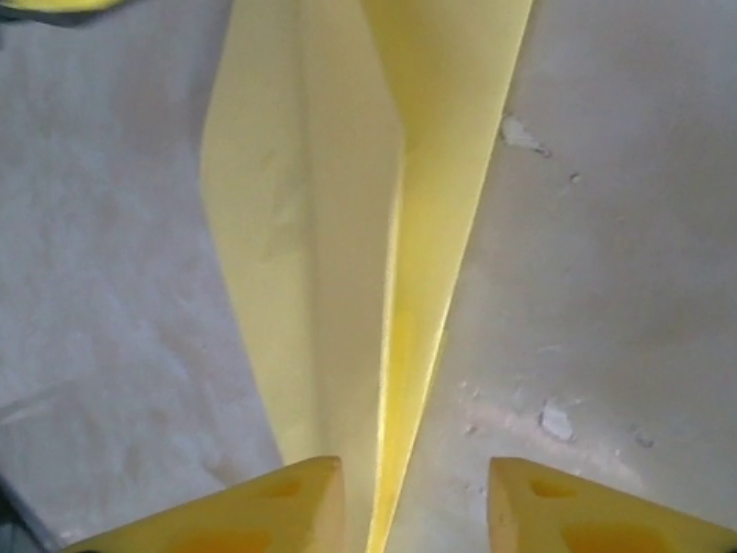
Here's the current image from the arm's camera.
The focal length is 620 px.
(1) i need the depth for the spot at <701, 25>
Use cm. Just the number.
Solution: 9.2
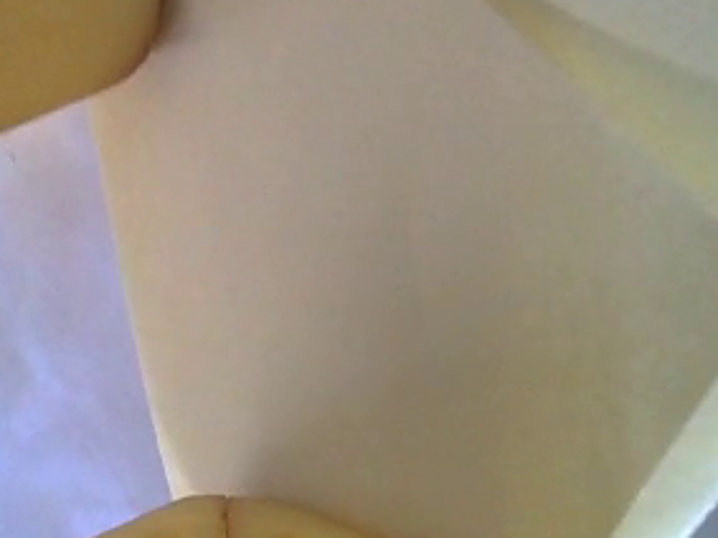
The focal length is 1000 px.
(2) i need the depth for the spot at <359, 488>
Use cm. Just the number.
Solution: 8.7
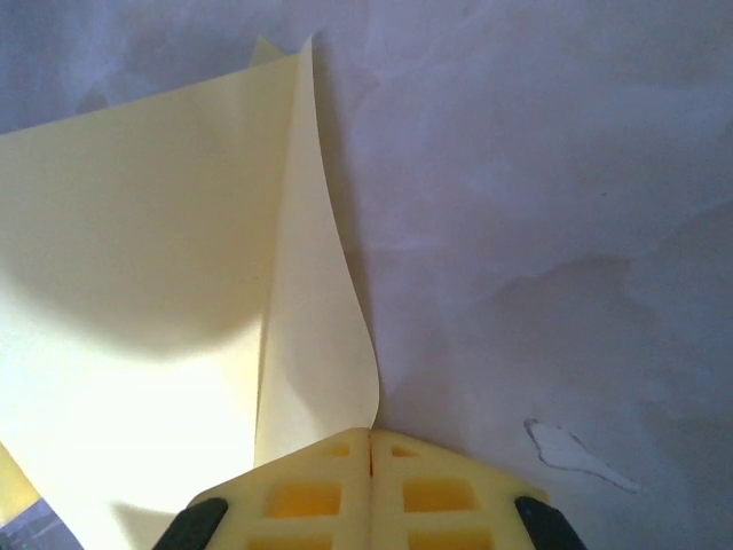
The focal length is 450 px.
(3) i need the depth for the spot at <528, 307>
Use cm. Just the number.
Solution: 6.9
